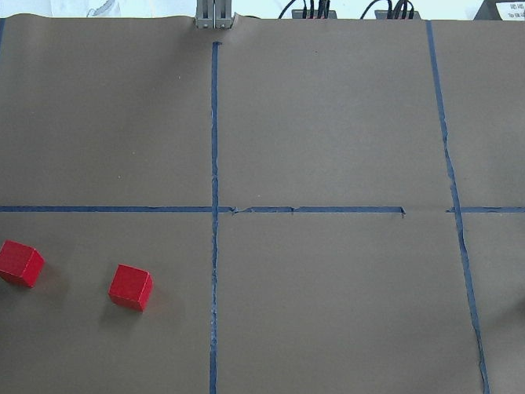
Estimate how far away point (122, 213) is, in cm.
89.4
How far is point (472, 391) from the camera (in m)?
0.795
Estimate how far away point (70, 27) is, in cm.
103.0
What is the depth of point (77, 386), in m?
0.795
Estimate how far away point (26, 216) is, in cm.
89.1
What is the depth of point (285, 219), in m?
0.892
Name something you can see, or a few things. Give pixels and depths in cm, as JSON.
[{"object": "aluminium frame post", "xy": [213, 10], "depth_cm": 99.3}]
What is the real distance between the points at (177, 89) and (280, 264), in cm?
37.6
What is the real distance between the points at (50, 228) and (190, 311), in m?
0.268
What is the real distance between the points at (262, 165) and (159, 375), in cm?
38.9
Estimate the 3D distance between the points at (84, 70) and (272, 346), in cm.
60.1
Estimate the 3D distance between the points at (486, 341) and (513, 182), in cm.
28.8
